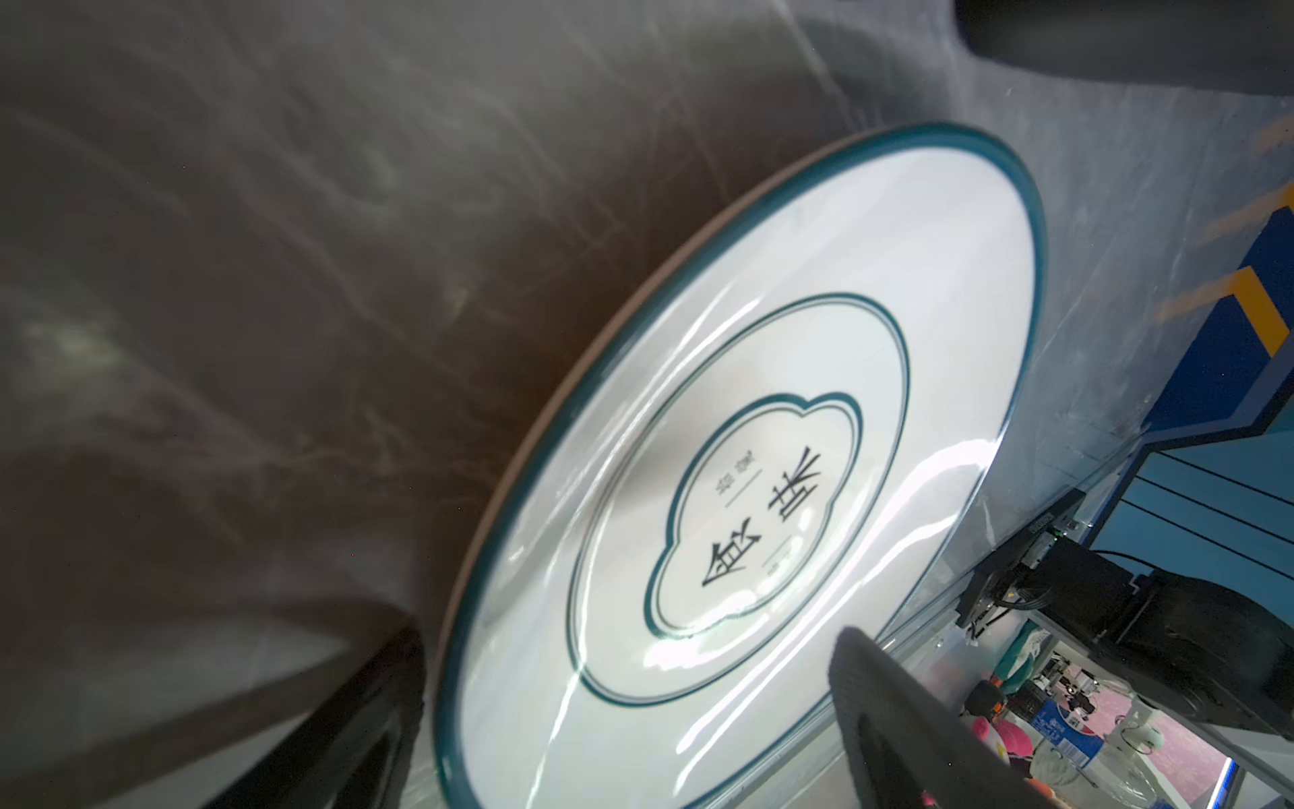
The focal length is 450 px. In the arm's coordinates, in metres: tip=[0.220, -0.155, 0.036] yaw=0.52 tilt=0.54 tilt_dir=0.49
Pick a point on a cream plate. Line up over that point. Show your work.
Cream plate: at (743, 478)
Where the gripper would land: (605, 607)
Error right in the image ≈ 0.043 m
Error up in the image ≈ 0.016 m
Image right, in the arm's axes = (cos(yaw), sin(yaw)) = (cos(0.52), sin(0.52)) = (0.868, 0.497)
Image up, in the arm's axes = (-sin(yaw), cos(yaw)) = (-0.497, 0.868)
Move = error right · image right + error up · image up = 0.043 · (0.868, 0.497) + 0.016 · (-0.497, 0.868) = (0.029, 0.035) m
New position = tip + move = (0.220, -0.155) + (0.029, 0.035) = (0.249, -0.120) m
Distance to move = √(0.029² + 0.035²) = 0.045 m
Lined up before moving (within 0.02 m)? 0.045 ≥ 0.02, so no
